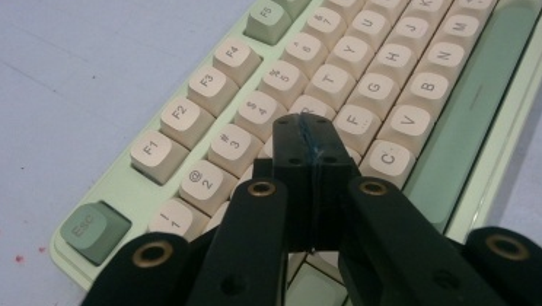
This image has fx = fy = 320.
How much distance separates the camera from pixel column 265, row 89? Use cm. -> ~13.9 centimetres
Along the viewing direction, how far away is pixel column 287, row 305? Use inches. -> ~3.9 inches
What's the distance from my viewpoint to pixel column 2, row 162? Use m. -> ~0.197 metres
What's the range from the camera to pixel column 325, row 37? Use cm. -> ~14.8 centimetres
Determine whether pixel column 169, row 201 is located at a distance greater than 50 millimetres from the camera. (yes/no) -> yes
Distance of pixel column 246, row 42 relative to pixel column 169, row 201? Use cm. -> ~8.9 centimetres
